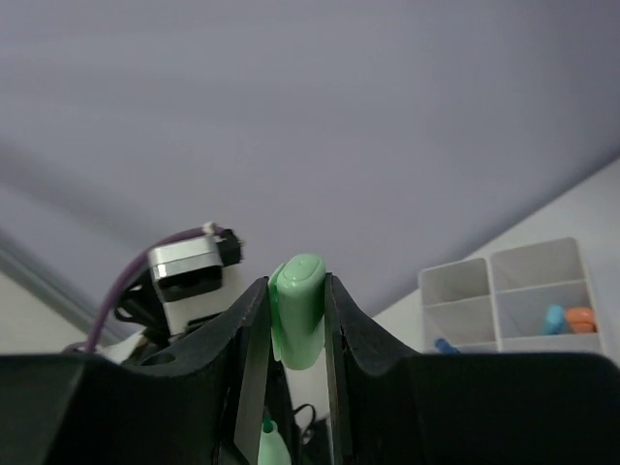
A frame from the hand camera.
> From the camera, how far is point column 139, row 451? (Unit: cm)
4.4
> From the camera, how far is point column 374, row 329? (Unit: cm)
9.3
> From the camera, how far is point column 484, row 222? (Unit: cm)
69.2
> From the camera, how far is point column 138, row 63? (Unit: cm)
53.3
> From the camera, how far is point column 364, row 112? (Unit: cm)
60.0
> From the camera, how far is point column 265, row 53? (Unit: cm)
55.1
